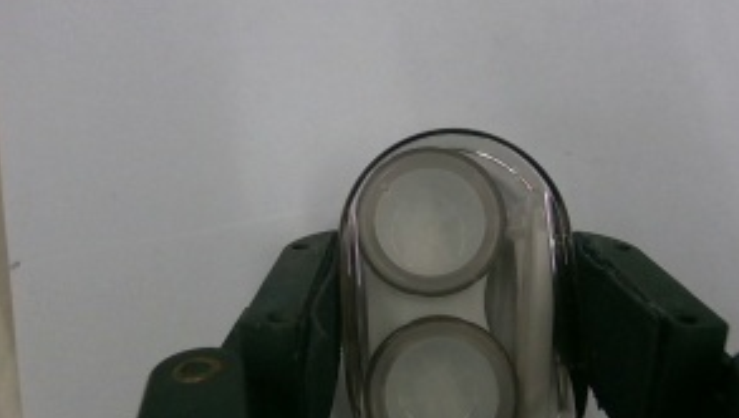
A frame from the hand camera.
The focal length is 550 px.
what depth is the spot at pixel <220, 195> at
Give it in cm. Around 11.8 cm.
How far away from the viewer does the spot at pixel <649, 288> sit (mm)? Around 70 mm.
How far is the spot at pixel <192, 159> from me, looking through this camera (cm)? Around 12.1 cm.
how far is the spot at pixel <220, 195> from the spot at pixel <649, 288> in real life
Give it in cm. Around 8.5 cm.
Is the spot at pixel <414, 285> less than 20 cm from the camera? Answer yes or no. Yes.
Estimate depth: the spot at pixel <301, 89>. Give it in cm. Around 12.3 cm.
